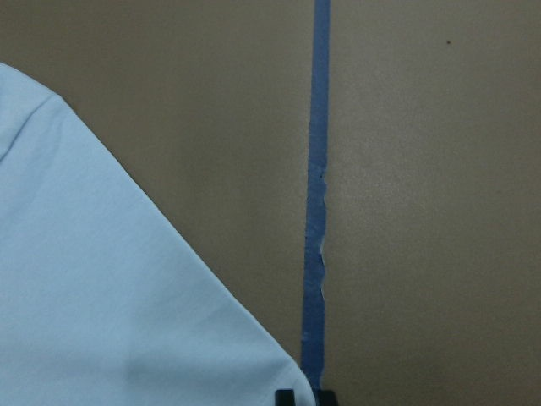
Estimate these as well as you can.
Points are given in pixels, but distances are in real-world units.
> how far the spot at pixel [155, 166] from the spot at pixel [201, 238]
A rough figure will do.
Approximately 2 in.
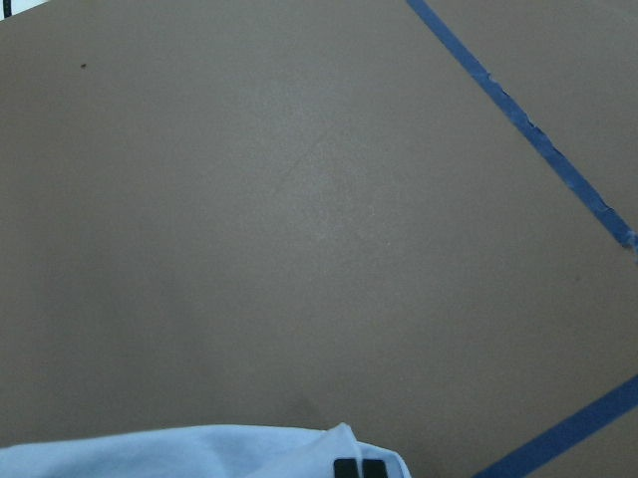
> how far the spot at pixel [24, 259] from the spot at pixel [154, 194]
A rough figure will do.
Approximately 3 in.
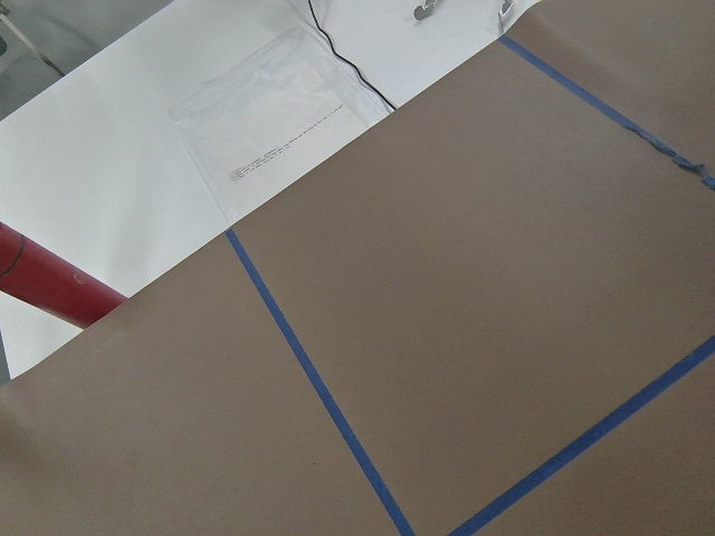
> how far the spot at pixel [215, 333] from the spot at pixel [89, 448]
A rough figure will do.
Approximately 7 in.
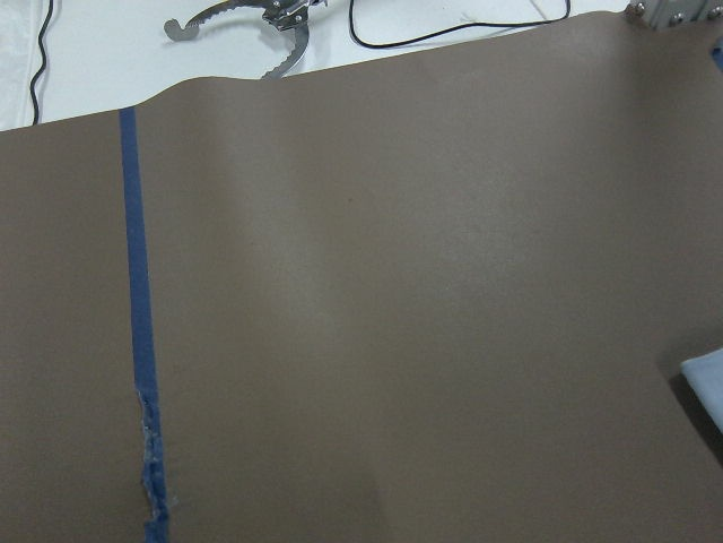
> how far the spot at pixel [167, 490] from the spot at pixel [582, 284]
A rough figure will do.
Approximately 9 in.
